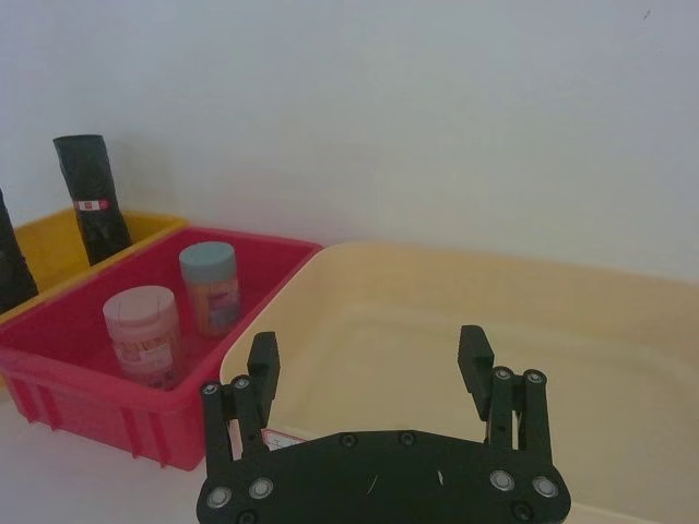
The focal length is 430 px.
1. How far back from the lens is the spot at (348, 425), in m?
0.324 m
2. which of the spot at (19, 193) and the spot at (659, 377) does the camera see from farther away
the spot at (19, 193)
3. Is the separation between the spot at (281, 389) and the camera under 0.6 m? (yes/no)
yes
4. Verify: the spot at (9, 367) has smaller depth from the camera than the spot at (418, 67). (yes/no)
yes
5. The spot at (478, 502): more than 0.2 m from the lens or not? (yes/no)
no
